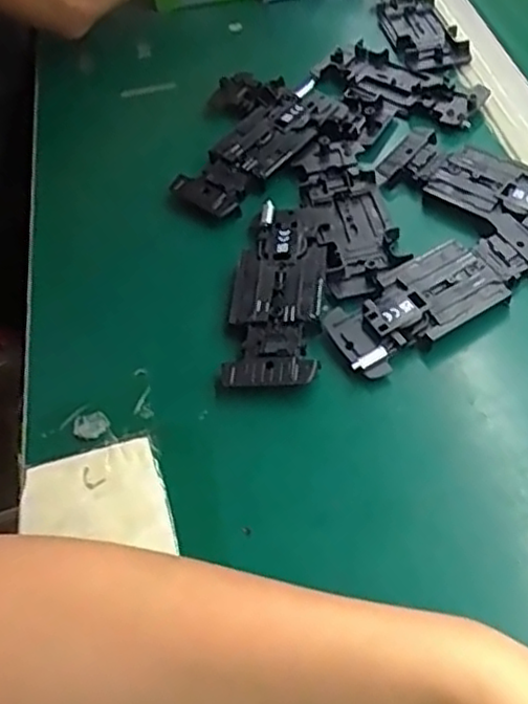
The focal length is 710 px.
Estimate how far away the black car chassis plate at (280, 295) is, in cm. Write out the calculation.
Edges: (288, 210), (266, 388)
Actual size ≈ 9.4 cm
Apparent size = sqrt((288 - 266)^2 + (388 - 210)^2) = 179 px
Depth = focal length * actual size / apparent size = 710 * 9.4 / 179 = 37.3 cm
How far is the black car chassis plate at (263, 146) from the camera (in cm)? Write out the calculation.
Edges: (177, 199), (332, 96)
Actual size ≈ 11.7 cm
Apparent size = sqrt((332 - 177)^2 + (199 - 96)^2) = 186 px
Depth = focal length * actual size / apparent size = 710 * 11.7 / 186 = 44.7 cm
